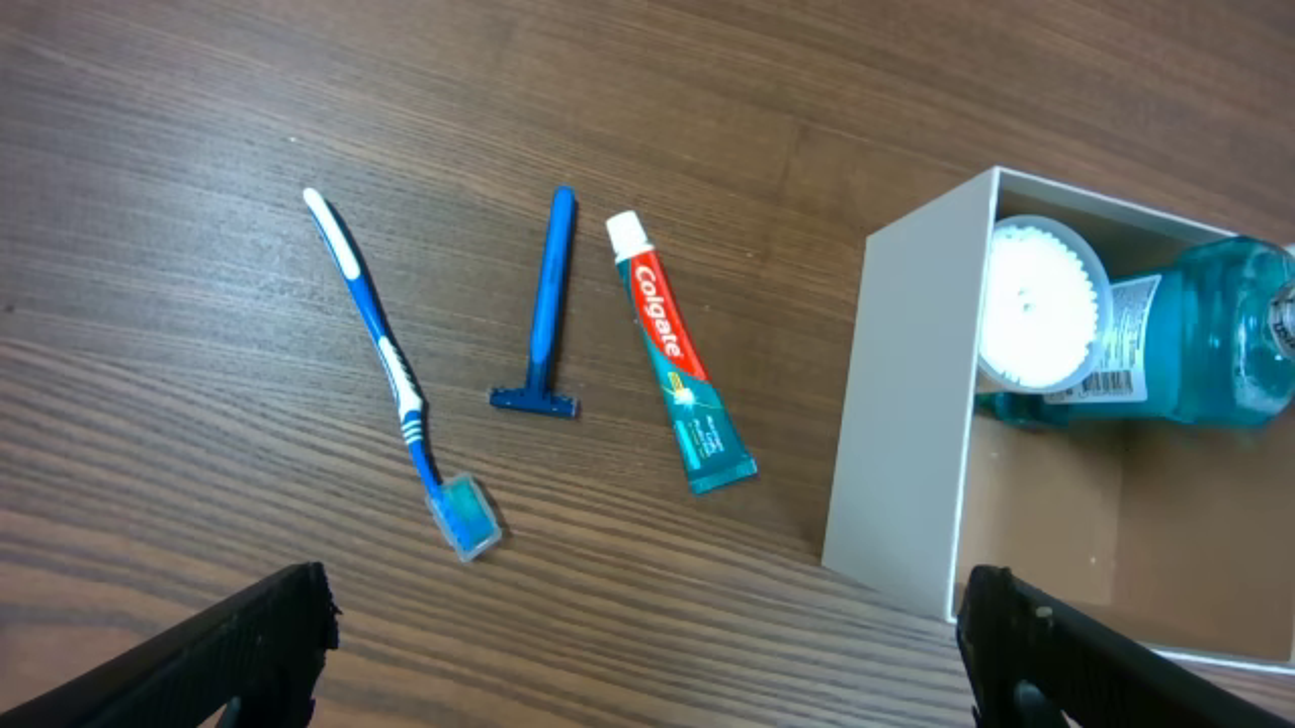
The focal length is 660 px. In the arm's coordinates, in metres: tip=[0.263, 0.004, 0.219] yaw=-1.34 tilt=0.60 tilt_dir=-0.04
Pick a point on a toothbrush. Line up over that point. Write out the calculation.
Toothbrush: pixel (456, 502)
Spot straight below the gripper: (558, 487)
Error right in the image ≈ -0.048 m
Error up in the image ≈ -0.006 m
Image right, in the arm's axes = (cos(yaw), sin(yaw)) = (cos(-1.34), sin(-1.34)) = (0.229, -0.973)
Image up, in the arm's axes = (-sin(yaw), cos(yaw)) = (0.973, 0.229)
Move = error right × image right + error up × image up = -0.048 × (0.229, -0.973) + (-0.006) × (0.973, 0.229) = (-0.017, 0.045) m
Target = tip + move = (0.263, 0.004) + (-0.017, 0.045) = (0.246, 0.049) m
Length of the move = √((-0.017)² + 0.045²) = 0.048 m
Lined up before the move (within 0.02 m)? 0.048 ≥ 0.02, so no
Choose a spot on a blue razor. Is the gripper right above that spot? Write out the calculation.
Blue razor: pixel (533, 397)
Spot straight below the gripper: (558, 487)
Error right in the image ≈ -0.013 m
Error up in the image ≈ 0.043 m
Image right, in the arm's axes = (cos(yaw), sin(yaw)) = (cos(-1.34), sin(-1.34)) = (0.229, -0.973)
Image up, in the arm's axes = (-sin(yaw), cos(yaw)) = (0.973, 0.229)
Move = error right × image right + error up × image up = -0.013 × (0.229, -0.973) + 0.043 × (0.973, 0.229) = (0.039, 0.022) m
Target = tip + move = (0.263, 0.004) + (0.039, 0.022) = (0.302, 0.026) m
Length of the move = √(0.039² + 0.022²) = 0.045 m
Lined up (within 0.02 m)? 0.045 ≥ 0.02, so no
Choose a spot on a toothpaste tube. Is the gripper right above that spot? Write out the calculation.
Toothpaste tube: pixel (717, 458)
Spot straight below the gripper: (558, 487)
Error right in the image ≈ 0.077 m
Error up in the image ≈ 0.015 m
Image right, in the arm's axes = (cos(yaw), sin(yaw)) = (cos(-1.34), sin(-1.34)) = (0.229, -0.973)
Image up, in the arm's axes = (-sin(yaw), cos(yaw)) = (0.973, 0.229)
Move = error right × image right + error up × image up = 0.077 × (0.229, -0.973) + 0.015 × (0.973, 0.229) = (0.032, -0.071) m
Target = tip + move = (0.263, 0.004) + (0.032, -0.071) = (0.295, -0.067) m
Length of the move = √(0.032² + (-0.071)²) = 0.078 m
Lined up (within 0.02 m)? 0.078 ≥ 0.02, so no
